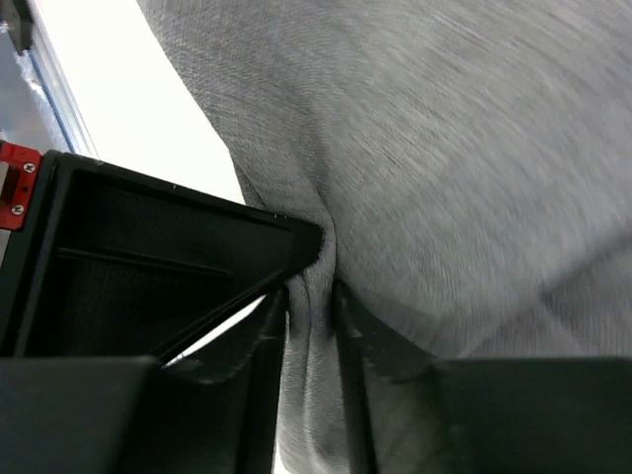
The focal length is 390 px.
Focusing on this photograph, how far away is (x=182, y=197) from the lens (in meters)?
0.109

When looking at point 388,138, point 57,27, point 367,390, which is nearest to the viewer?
point 367,390

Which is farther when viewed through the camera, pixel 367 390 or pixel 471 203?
pixel 471 203

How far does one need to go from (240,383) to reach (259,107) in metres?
0.088

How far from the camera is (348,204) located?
0.436 feet

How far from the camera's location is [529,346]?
105 mm

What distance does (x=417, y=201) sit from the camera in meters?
0.118

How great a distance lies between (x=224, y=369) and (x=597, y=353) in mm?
88

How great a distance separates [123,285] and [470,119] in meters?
0.101

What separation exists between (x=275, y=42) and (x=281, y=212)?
2.12 inches

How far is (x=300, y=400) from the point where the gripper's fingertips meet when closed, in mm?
43

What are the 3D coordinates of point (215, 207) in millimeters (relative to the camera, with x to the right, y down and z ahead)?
(-30, -9, 118)

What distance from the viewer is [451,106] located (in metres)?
0.099

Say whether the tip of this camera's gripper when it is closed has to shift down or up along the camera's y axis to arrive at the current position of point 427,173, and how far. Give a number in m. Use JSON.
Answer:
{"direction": "up", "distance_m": 0.039}

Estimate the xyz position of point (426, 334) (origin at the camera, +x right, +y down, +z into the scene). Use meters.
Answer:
(0.037, 0.032, 0.127)

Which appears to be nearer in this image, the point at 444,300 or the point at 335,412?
the point at 444,300

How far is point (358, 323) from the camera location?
10.2 centimetres

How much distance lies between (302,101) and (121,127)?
0.207 metres

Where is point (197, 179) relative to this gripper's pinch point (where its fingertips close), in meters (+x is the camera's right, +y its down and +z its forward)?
(-0.063, -0.053, 0.066)

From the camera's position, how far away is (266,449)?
9.2 cm

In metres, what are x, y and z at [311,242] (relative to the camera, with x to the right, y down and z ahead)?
(-0.001, 0.002, 0.134)

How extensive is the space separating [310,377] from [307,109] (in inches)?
3.86

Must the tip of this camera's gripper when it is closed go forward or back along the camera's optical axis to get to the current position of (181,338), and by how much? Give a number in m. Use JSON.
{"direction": "back", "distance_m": 0.034}

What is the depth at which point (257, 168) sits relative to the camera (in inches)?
5.22

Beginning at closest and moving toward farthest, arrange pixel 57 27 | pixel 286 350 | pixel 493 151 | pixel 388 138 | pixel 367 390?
1. pixel 367 390
2. pixel 493 151
3. pixel 388 138
4. pixel 286 350
5. pixel 57 27

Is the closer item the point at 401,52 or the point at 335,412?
the point at 401,52

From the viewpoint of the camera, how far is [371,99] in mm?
110
